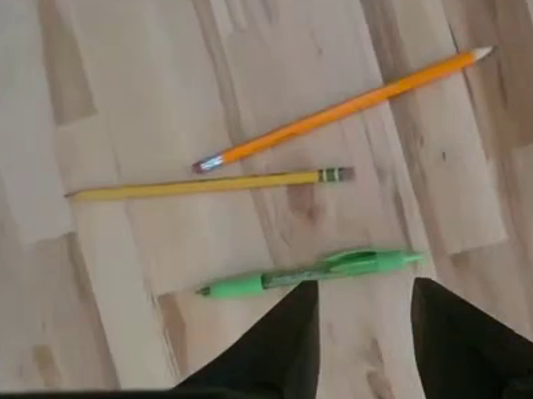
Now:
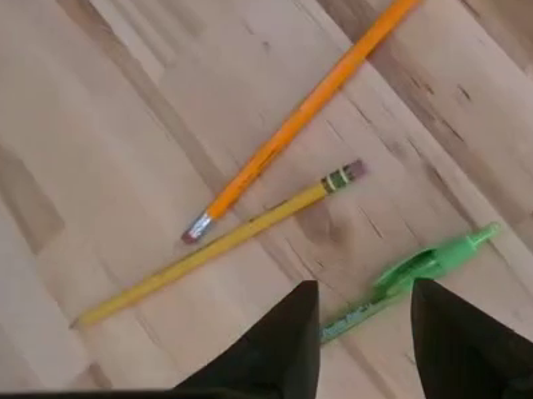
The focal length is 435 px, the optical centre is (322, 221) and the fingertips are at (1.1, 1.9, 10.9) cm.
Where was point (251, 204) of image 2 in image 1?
[258, 164]
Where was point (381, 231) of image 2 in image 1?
[345, 224]
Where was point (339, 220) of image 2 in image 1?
[319, 204]
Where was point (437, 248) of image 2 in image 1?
[378, 252]
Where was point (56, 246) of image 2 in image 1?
[80, 125]
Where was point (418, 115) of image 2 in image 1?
[406, 156]
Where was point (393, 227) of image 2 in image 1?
[354, 225]
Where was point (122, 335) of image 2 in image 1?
[106, 219]
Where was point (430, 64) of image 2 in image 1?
[430, 125]
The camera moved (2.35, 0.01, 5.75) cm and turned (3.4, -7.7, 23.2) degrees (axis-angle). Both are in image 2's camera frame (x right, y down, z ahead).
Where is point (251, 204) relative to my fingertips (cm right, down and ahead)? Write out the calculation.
Same point in image 1: (258, 164)
Lens distortion: small
Corrected for the turn = (258, 164) rotated by (-3.4, 7.7, -23.2) degrees = (304, 208)
Shift in x = 304 − 251 = 53 px
Pixels from centre = 304 − 322 = -18 px
Depth = (focal length × move right − pixels from centre × move ahead) / shift = (435 × 2.35 − (-18) × 5.75) / 53 = (1022.25 − (-103.5)) / 53 = 1125.75 / 53 = 21.2 cm
Right of the camera = (x − centre x) × depth / focal length = (251 − 322) × 21.2 / 435 = -3.5 cm
Down from the camera = (y − centre y) × depth / focal length = (204 − 221) × 21.2 / 435 = -0.8 cm
Offset = (right, down, depth) − fingertips = (-3.5, -0.8, 21.2) − (1.1, 1.9, 10.9) = (-4.6, -2.7, 10.3) cm
Is that point where the fingertips would close? no
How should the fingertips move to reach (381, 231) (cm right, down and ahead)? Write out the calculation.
Same point in image 1: (345, 224)
Lens distortion: small
Corrected for the turn = (345, 224) rotated by (-3.4, 7.7, -23.2) degrees = (407, 228)
Shift in x = 407 − 381 = 26 px
Pixels from centre = 407 − 322 = 85 px
Depth = (focal length × move right − pixels from centre × move ahead) / shift = (435 × 2.35 − 85 × 5.75) / 26 = (1022.25 − 488.75) / 26 = 533.5 / 26 = 20.5 cm
Right of the camera = (x − centre x) × depth / focal length = (381 − 322) × 20.5 / 435 = 2.8 cm
Down from the camera = (y − centre y) × depth / focal length = (231 − 221) × 20.5 / 435 = 0.5 cm
Offset = (right, down, depth) − fingertips = (2.8, 0.5, 20.5) − (1.1, 1.9, 10.9) = (1.7, -1.4, 9.6) cm
Is that point where the fingertips would close? no
